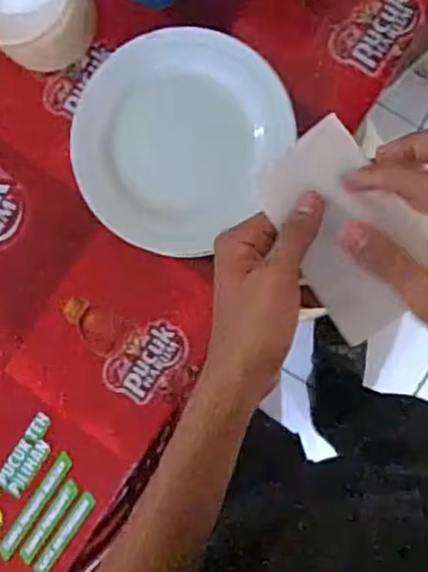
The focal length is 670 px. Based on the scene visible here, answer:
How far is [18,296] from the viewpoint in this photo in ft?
2.534

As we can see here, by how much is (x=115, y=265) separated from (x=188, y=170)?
0.466ft

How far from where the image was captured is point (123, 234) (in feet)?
2.304

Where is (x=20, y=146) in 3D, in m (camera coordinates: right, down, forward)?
(-0.222, -0.159, 0.782)

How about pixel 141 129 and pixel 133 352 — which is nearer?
pixel 141 129

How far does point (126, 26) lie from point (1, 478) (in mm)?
535

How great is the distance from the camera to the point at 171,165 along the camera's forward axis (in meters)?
0.696

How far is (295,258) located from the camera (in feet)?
1.304

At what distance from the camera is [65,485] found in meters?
0.763

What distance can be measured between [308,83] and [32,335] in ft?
1.367

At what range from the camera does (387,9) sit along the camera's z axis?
73.3 centimetres

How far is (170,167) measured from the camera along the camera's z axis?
0.697m

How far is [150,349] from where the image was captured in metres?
0.755

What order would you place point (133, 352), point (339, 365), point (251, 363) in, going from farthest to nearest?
point (339, 365), point (133, 352), point (251, 363)

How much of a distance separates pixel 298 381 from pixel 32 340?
827 millimetres

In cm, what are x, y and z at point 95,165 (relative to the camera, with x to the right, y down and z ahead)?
(-12.1, -12.2, 69.3)

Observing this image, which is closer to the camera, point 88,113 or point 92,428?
point 88,113

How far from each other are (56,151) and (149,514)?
49.2 centimetres

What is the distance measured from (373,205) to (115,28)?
49.7cm

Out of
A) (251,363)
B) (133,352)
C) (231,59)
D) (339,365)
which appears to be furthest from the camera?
(339,365)

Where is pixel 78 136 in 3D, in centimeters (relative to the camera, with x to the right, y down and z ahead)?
(-13.8, -15.2, 69.3)

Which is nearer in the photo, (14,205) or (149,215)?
(149,215)

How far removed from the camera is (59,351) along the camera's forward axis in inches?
30.15
